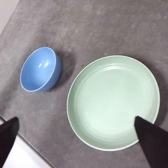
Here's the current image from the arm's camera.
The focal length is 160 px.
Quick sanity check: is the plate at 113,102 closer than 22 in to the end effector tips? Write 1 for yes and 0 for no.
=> 1
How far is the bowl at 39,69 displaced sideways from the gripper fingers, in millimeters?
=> It comes to 117 mm to the left.
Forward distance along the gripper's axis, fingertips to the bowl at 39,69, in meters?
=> Roughly 0.380 m ahead of the tips.
